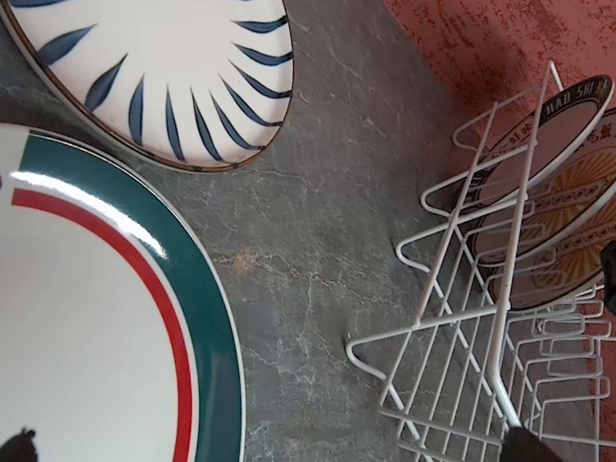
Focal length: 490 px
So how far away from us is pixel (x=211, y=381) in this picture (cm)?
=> 23.0 cm
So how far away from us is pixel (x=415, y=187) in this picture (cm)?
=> 48.8 cm
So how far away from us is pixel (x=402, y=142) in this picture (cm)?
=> 48.7 cm
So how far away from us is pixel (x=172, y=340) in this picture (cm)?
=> 22.4 cm
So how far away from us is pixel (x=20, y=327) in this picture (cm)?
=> 17.6 cm
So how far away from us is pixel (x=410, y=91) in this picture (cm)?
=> 52.6 cm
